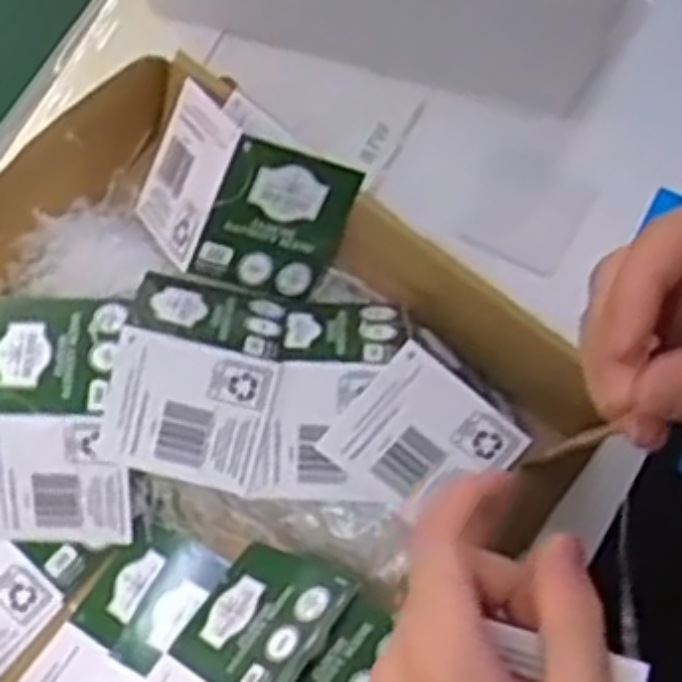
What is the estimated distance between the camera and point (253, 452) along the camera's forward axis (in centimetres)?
49.0

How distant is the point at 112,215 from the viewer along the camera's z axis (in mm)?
566

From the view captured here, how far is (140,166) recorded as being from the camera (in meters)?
0.60

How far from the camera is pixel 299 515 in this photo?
1.650 feet

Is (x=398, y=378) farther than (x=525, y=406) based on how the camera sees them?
No

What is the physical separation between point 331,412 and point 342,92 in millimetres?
218

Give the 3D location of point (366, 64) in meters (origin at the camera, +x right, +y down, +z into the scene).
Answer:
(0.013, -0.144, 0.606)

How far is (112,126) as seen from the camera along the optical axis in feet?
1.80

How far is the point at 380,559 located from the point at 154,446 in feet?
0.37

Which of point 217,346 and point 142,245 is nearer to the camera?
point 217,346

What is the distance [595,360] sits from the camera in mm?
347

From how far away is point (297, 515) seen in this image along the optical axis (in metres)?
0.50

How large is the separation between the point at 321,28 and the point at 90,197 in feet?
0.47

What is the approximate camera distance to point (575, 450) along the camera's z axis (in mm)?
495

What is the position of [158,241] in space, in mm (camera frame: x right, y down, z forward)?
(-87, -47, 532)

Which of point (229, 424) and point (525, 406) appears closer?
point (229, 424)

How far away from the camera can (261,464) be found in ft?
1.62

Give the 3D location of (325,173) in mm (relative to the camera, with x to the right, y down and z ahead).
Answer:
(-8, -74, 508)

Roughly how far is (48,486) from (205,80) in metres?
0.20

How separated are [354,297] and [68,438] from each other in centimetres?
15.8

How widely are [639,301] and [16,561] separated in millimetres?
310
